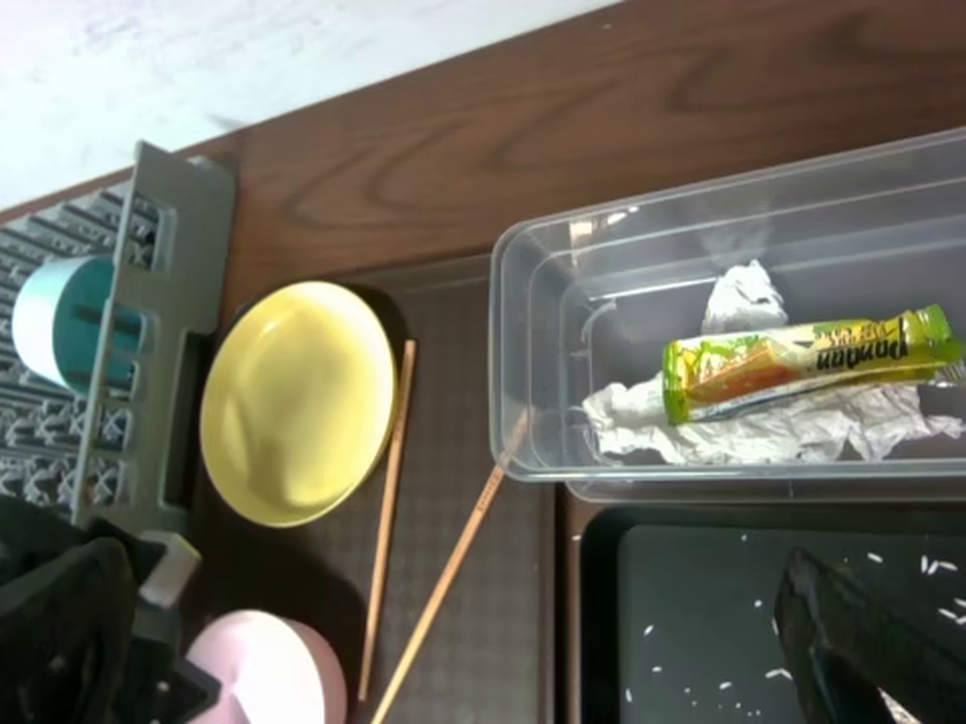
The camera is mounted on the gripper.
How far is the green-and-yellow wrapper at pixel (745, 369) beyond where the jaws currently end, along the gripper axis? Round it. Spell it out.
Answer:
Twenty-three centimetres.
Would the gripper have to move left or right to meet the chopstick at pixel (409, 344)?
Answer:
Left.
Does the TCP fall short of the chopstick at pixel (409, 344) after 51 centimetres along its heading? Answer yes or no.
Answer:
No.
